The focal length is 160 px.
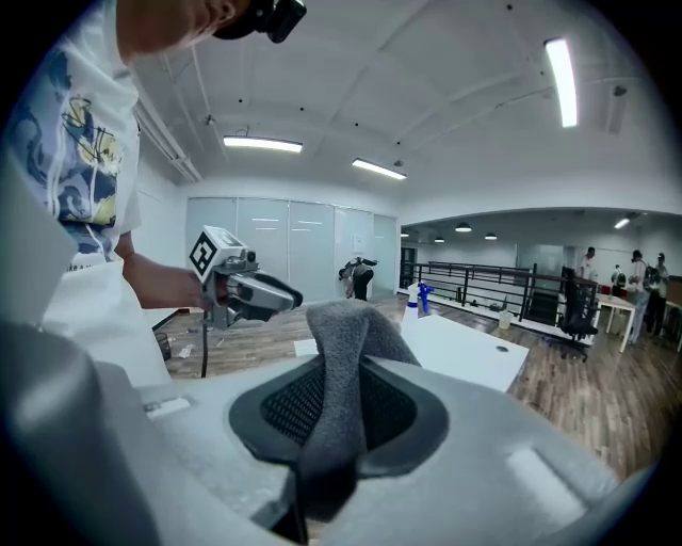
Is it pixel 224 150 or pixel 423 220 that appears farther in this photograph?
pixel 423 220

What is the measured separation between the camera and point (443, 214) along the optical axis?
3.300 m

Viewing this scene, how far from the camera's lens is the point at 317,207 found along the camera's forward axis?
3.431m

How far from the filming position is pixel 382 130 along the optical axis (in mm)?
2477

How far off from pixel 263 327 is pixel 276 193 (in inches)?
104.06

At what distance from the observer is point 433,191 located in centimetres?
340.1

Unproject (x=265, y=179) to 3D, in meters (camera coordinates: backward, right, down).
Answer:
(-2.912, -1.633, -1.993)

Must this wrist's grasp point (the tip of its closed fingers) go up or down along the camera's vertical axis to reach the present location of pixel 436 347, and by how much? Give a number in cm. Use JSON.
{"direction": "down", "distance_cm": 26.2}

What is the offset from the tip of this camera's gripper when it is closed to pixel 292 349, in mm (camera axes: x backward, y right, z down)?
(-1653, -597, 827)

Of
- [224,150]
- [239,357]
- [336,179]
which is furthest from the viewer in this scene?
[336,179]

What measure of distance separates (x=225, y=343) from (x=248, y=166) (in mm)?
3316

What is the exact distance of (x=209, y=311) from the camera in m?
0.236

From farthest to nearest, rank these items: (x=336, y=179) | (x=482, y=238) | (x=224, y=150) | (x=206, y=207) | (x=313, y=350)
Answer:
(x=482, y=238)
(x=336, y=179)
(x=206, y=207)
(x=224, y=150)
(x=313, y=350)

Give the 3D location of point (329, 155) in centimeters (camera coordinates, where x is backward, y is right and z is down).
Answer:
(-321.3, -32.1, -274.9)

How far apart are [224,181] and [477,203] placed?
5.108 m

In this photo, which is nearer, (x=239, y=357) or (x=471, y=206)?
(x=239, y=357)

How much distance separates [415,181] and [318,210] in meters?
2.719

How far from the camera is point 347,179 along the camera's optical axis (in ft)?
12.053

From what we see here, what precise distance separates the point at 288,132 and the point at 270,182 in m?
1.076

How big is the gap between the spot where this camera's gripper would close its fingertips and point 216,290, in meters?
0.214

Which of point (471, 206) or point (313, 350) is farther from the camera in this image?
point (471, 206)

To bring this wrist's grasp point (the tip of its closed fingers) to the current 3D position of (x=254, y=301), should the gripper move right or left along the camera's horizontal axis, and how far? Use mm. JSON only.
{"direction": "left", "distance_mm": 120}

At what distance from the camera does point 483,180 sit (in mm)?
2289

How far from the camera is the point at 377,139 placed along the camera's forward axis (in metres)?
2.720

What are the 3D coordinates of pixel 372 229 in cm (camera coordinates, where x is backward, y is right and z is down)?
(-409.8, 74.9, -117.2)

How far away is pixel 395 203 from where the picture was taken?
171.21 inches

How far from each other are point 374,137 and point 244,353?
4.231 meters
